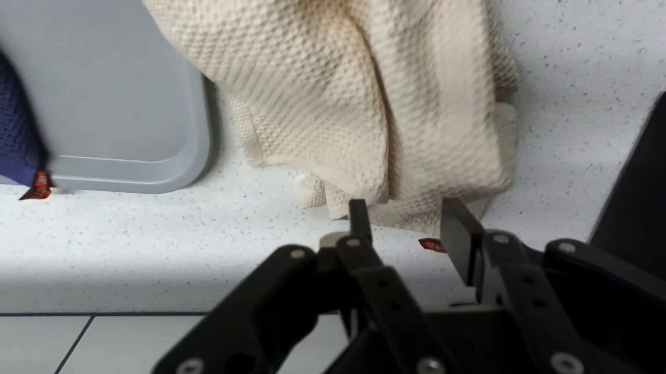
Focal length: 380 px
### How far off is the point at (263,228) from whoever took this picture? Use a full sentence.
The distance between the camera and the point at (263,228) comes out to 0.337 metres.

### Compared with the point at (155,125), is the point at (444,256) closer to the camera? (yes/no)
No

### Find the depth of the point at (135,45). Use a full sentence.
The point at (135,45) has a depth from the camera of 0.247 metres.

